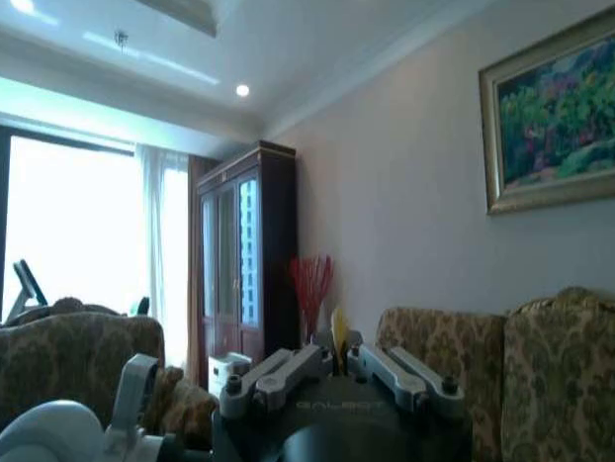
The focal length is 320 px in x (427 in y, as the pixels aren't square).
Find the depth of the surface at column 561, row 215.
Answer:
1.59 m
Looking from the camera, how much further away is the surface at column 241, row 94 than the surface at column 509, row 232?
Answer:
1.63 m
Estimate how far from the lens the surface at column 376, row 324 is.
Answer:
2.43 m
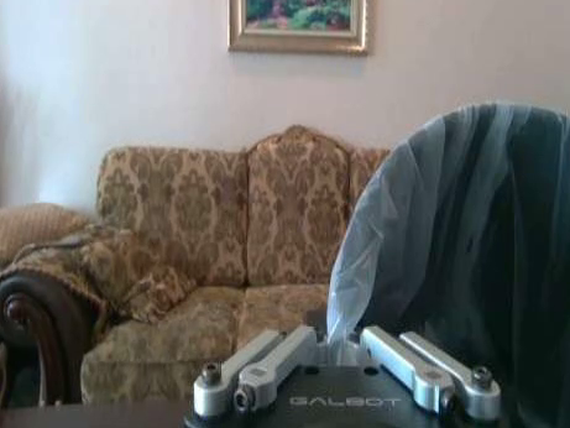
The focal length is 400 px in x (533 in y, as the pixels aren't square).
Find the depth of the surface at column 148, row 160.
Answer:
2.05 m
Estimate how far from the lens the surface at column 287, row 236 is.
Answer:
2.05 m
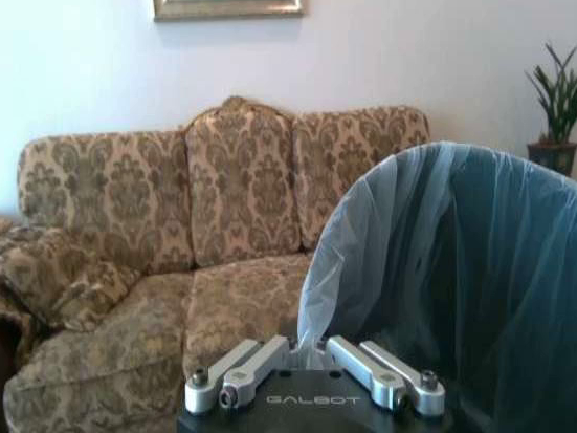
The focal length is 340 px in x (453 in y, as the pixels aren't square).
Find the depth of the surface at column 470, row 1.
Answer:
2.10 m
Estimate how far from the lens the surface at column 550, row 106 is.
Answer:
2.08 m
